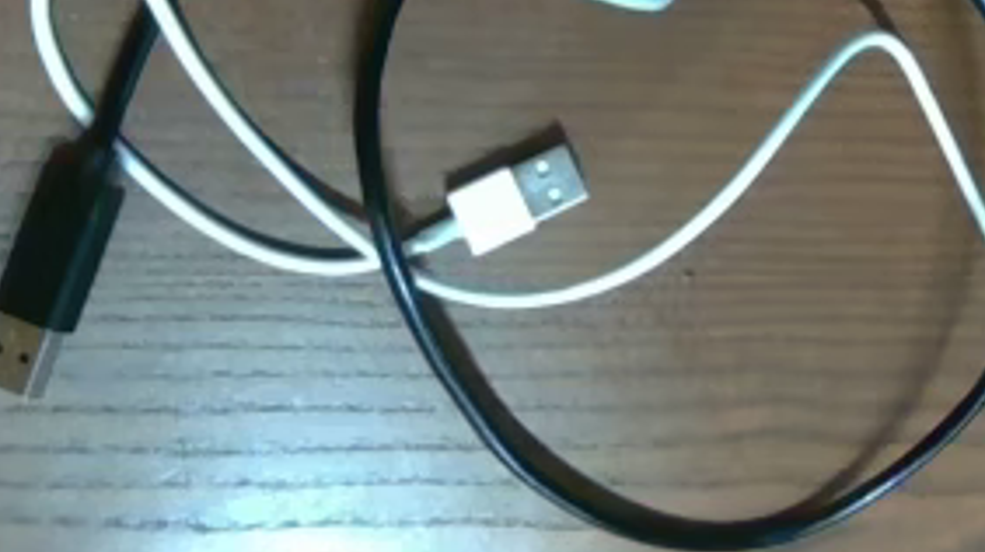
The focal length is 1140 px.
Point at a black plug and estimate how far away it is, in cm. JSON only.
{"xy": [75, 204], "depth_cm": 19.6}
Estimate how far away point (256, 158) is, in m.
0.212
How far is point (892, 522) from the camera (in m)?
0.274
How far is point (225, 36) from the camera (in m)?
0.206
